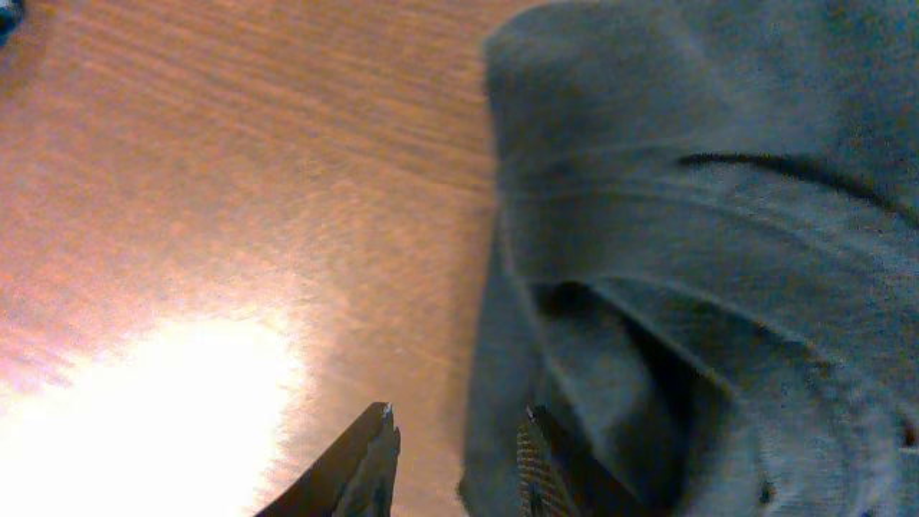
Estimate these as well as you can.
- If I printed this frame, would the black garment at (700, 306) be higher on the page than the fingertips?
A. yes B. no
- A.
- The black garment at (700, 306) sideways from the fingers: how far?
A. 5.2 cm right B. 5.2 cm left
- A.
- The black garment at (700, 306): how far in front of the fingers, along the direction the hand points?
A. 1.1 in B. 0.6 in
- B.
